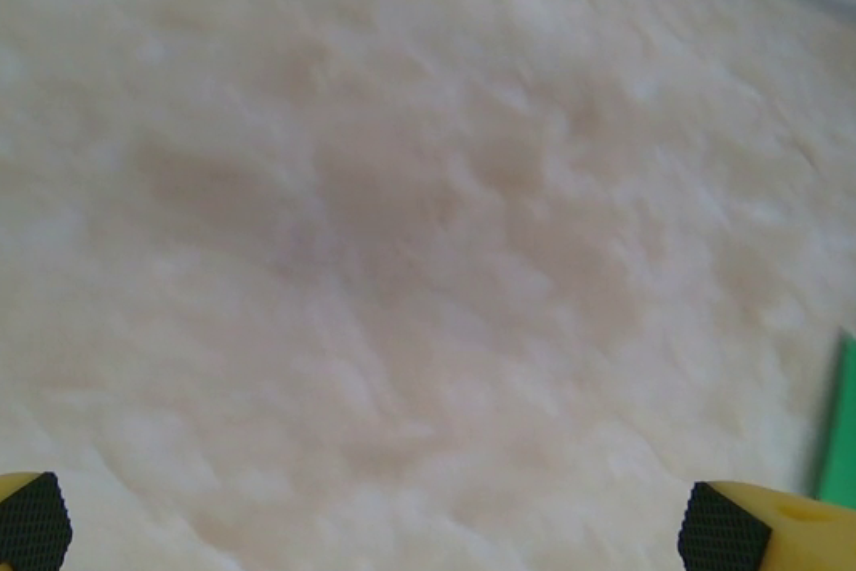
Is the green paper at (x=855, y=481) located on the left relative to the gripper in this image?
No
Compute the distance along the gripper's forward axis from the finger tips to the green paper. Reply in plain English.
14.3 cm more.
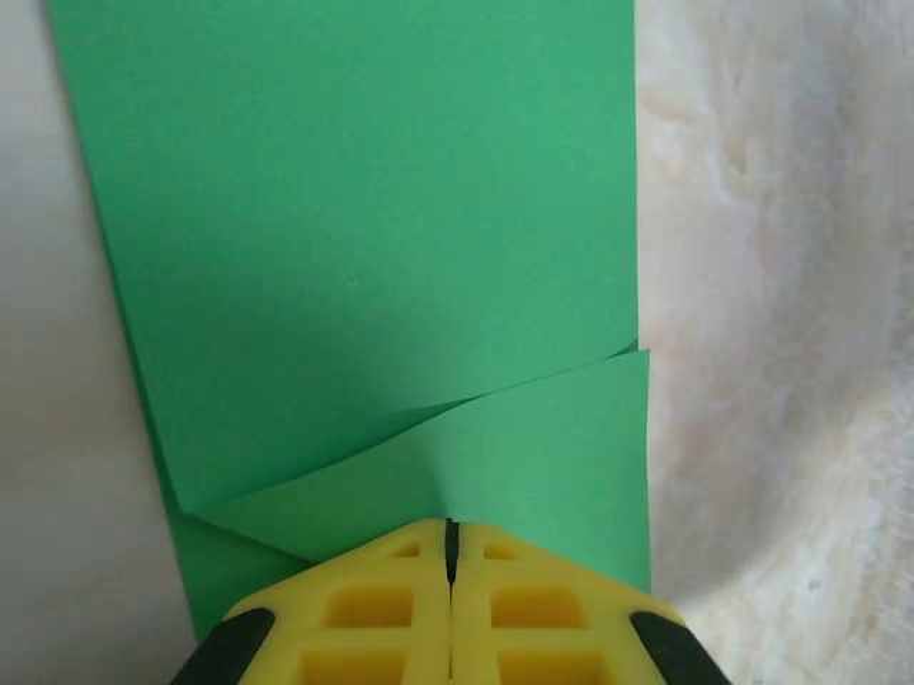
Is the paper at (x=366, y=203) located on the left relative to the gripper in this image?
Yes
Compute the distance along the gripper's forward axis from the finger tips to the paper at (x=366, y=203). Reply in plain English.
1.0 cm more.
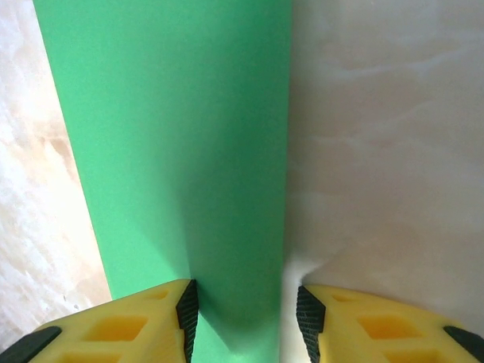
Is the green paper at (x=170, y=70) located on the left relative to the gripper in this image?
Yes
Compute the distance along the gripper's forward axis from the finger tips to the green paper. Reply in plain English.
1.0 cm more.
